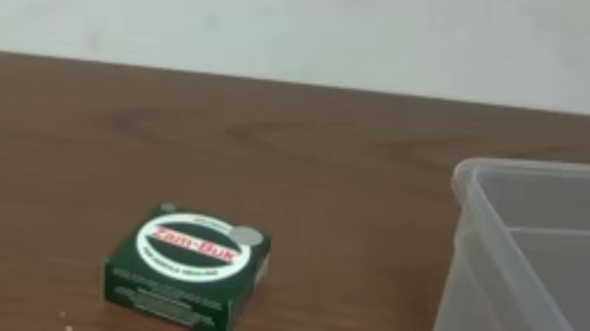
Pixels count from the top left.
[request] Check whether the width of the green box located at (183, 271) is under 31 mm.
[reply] no
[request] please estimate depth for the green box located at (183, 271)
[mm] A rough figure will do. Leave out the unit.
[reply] 357
